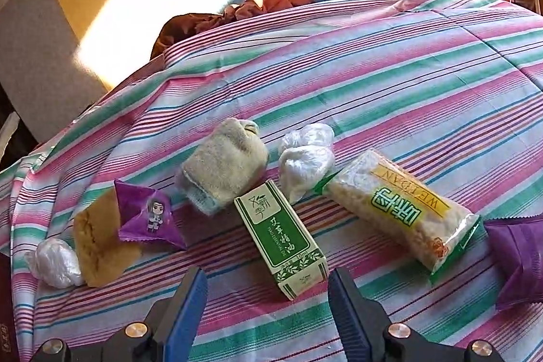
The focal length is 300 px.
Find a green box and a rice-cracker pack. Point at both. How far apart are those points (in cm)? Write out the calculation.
Green box: at (281, 239), depth ≈ 17.5 cm
Rice-cracker pack: at (403, 212), depth ≈ 16.5 cm
Difference across the image ≈ 7.6 cm
Depth difference = 17.5 - 16.5 = 1.0 cm
Straight-line distance = sqrt(difference across the image^2 + depth difference^2) = sqrt(7.6^2 + 1.0^2) = 7.7 cm
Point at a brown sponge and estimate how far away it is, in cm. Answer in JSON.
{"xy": [101, 241], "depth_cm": 21.0}
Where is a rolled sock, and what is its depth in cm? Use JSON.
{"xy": [223, 164], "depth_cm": 20.9}
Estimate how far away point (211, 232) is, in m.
0.226
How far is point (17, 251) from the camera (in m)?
0.260
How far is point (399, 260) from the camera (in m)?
0.174
